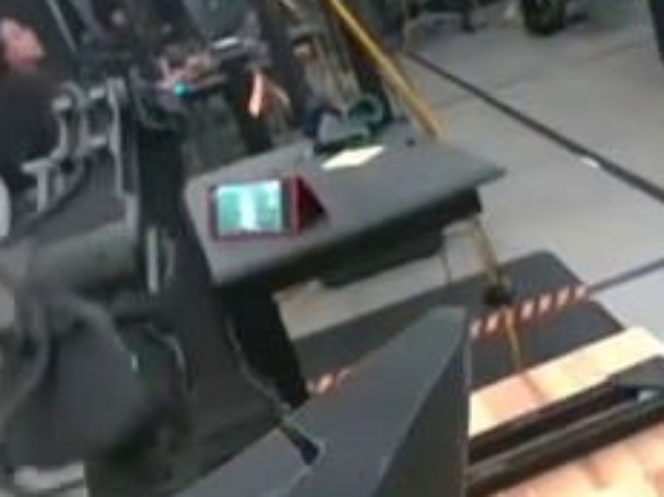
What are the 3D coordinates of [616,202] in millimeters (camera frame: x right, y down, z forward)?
(1138, -179, 3603)

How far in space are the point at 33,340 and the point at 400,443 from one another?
1.441 feet

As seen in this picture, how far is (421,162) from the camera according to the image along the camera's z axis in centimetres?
143.5

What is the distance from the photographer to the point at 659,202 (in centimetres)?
345.6

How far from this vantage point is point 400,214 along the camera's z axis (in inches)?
50.56

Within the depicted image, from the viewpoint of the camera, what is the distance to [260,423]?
77.3cm

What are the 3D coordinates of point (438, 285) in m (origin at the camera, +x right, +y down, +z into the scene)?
(0.391, 0.135, 3.372)

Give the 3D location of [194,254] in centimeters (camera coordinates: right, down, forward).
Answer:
(-10.5, 0.3, 79.3)

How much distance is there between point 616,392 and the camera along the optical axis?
0.88m

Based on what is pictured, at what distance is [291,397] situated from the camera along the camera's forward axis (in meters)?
1.31

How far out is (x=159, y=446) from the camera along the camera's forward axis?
520 mm

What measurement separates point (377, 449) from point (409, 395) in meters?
0.01

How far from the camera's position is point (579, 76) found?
5575mm

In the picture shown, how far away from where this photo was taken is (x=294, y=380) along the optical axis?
1306 millimetres

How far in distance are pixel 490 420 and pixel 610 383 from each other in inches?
5.02

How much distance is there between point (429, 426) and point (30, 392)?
16.82 inches
